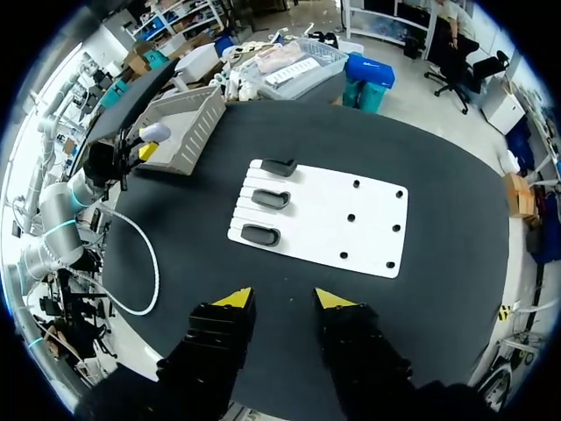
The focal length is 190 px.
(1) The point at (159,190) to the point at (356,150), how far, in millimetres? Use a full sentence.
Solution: Between the point at (159,190) and the point at (356,150), the distance is 476 mm.
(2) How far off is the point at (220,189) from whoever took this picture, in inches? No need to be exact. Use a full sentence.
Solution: The camera sees the point at (220,189) at a depth of 14 in.
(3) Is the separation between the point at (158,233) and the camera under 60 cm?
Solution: Yep
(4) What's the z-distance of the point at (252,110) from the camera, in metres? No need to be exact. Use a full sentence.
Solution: The estimated depth of the point at (252,110) from the camera is 0.40 m.
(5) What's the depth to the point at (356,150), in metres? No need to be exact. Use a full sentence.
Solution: The distance between the lens and the point at (356,150) is 0.32 m.
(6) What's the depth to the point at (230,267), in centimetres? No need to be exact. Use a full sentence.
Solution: In this image, the depth of the point at (230,267) is roughly 31 cm.
